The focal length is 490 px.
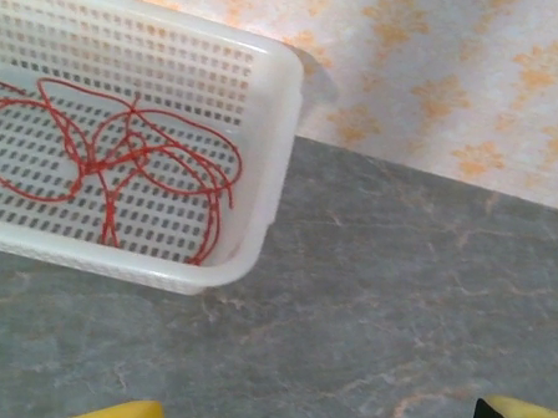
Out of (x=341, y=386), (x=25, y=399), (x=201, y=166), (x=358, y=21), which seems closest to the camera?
(x=25, y=399)

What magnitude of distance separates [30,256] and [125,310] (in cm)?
8.6

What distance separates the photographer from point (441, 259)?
48.9 cm

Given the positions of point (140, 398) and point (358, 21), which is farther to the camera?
point (358, 21)

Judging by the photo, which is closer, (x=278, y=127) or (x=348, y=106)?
(x=278, y=127)

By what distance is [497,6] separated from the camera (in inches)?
15.98

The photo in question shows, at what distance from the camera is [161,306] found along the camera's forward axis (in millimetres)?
411

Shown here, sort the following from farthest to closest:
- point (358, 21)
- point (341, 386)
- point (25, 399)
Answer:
point (358, 21) → point (341, 386) → point (25, 399)

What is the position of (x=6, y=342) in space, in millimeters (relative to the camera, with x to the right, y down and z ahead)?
(-205, 101, 374)

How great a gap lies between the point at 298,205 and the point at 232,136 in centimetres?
10.3

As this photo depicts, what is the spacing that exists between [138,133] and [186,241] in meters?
0.133

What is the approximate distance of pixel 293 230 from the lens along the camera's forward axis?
47.9cm

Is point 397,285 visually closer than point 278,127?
No

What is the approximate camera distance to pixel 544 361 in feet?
1.444

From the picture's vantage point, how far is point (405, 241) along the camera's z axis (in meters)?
0.494

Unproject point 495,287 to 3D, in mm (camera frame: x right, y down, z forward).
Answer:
(219, 80, 480)

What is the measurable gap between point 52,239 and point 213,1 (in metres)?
0.263

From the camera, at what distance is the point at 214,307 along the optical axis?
1.373ft

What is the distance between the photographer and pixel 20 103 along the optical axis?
1.648 feet

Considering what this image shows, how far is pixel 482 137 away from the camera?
0.509 metres

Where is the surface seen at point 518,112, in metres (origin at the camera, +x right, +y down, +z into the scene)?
(0.238, -0.096, 0.479)

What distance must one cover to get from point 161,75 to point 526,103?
1.183ft

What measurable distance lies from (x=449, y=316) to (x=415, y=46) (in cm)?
25.3
